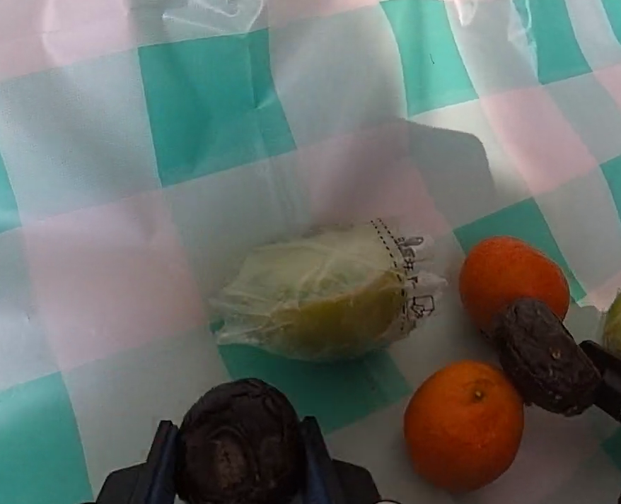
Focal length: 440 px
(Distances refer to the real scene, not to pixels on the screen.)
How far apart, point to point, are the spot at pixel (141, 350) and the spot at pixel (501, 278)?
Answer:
They're about 13.0 centimetres apart.
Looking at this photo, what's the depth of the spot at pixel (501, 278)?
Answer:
I'd estimate 15.2 centimetres.
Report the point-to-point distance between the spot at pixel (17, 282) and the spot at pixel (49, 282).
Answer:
Just about 1.1 centimetres.
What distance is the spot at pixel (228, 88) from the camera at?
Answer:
I'd say 14.2 centimetres.
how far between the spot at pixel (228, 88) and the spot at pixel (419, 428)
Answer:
Just about 12.5 centimetres.
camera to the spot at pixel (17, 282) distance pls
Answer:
Approximately 11.6 centimetres.
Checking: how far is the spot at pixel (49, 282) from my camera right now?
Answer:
Approximately 12.1 centimetres.
